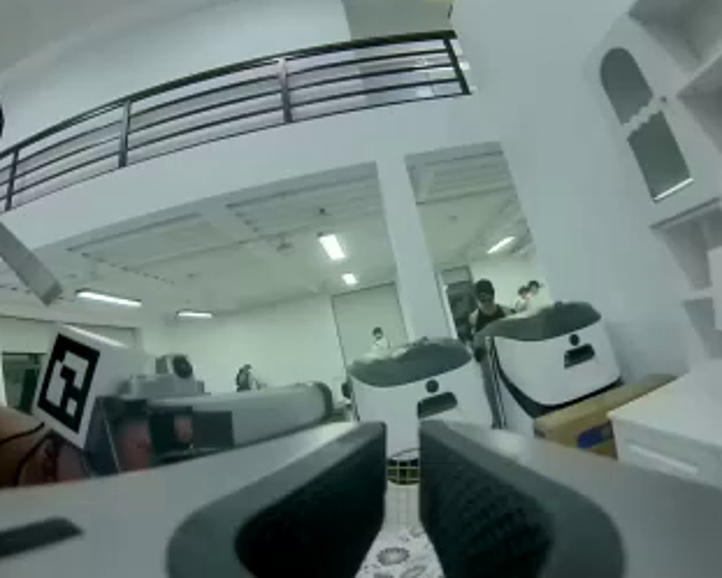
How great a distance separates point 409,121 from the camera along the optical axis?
2.383 meters

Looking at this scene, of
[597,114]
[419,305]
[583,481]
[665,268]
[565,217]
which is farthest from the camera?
[419,305]

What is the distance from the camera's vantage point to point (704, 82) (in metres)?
0.583

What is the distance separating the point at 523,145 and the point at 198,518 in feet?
7.981

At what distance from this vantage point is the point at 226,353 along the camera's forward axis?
5652 millimetres

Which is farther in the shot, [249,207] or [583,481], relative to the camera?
[249,207]

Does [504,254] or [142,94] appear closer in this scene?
[142,94]

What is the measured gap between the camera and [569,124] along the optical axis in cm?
145.6

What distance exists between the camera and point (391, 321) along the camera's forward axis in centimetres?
541.0

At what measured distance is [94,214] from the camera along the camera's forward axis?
8.256ft

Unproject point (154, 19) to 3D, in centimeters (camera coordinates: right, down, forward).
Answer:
(-242.1, -293.9, 300.8)

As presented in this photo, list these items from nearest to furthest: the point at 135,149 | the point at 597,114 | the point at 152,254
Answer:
the point at 597,114, the point at 135,149, the point at 152,254

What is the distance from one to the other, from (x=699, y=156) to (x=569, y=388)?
1.050 m

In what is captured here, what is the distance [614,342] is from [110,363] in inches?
76.95

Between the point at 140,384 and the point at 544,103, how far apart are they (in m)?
2.130

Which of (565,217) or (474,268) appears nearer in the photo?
(565,217)

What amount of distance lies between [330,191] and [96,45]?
348.3 cm

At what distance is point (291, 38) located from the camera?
2.937 m

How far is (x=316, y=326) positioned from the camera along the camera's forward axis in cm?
561.4

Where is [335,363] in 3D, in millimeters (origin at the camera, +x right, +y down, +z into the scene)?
(-407, 1173, 5525)

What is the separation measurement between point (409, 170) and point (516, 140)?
0.919 m

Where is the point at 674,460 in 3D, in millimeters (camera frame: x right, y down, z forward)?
(696, 417, 589)

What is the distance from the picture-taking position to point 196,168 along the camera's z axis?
247.2 cm
